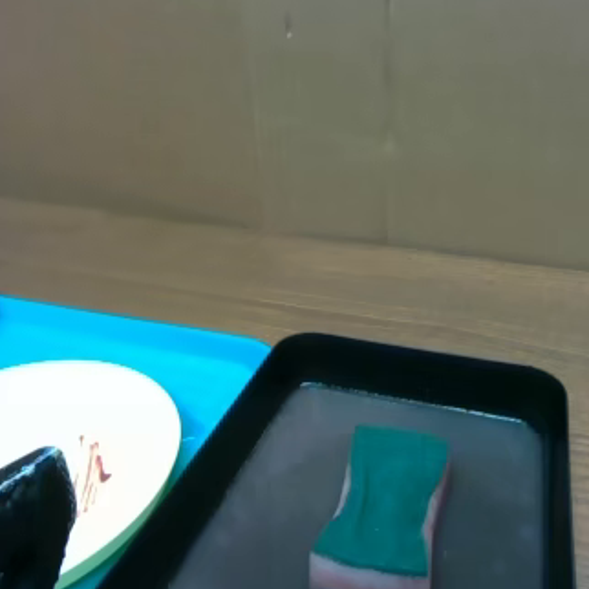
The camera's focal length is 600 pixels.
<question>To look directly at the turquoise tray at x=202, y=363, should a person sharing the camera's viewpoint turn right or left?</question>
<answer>left</answer>
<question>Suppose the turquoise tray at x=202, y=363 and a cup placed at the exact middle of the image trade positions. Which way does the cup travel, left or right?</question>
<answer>left</answer>
